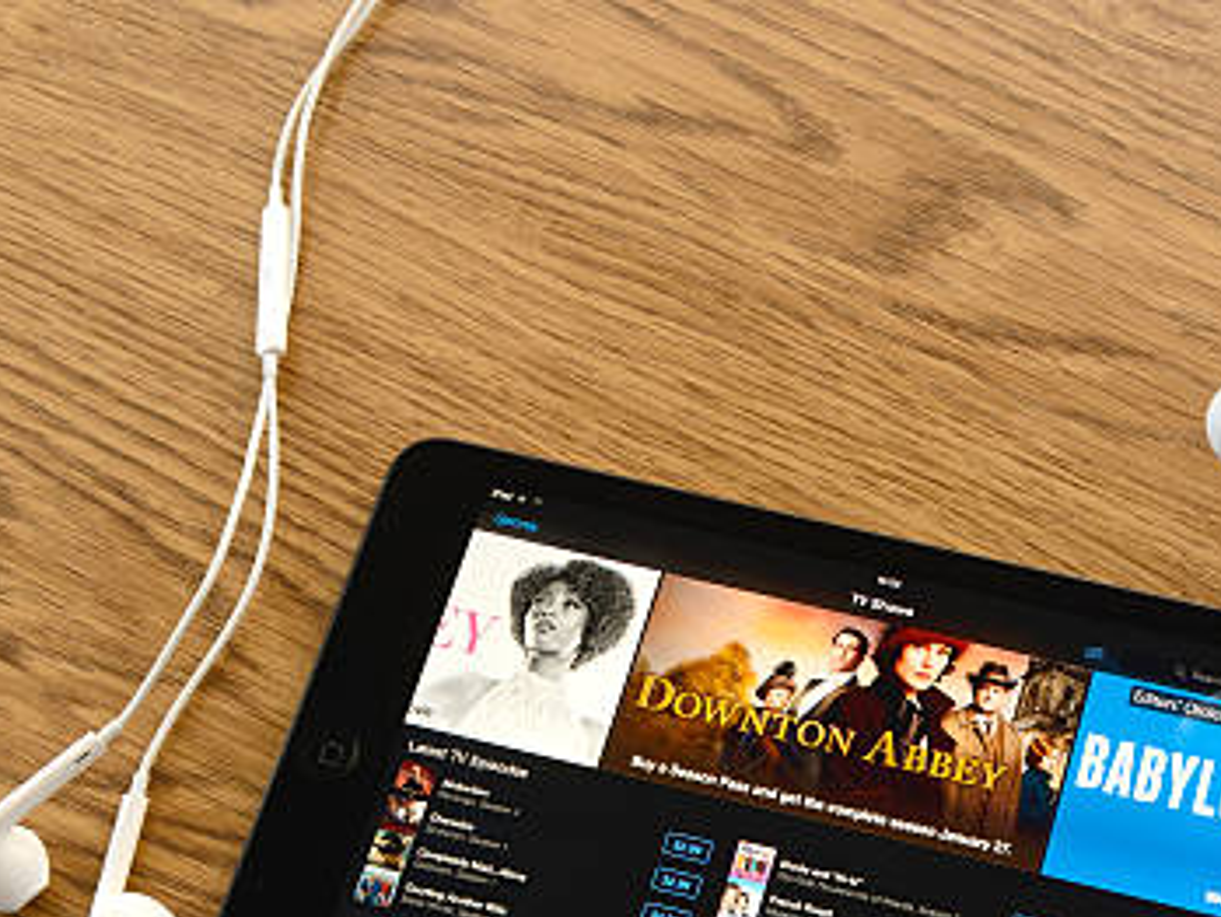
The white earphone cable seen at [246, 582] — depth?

about 57.2 centimetres

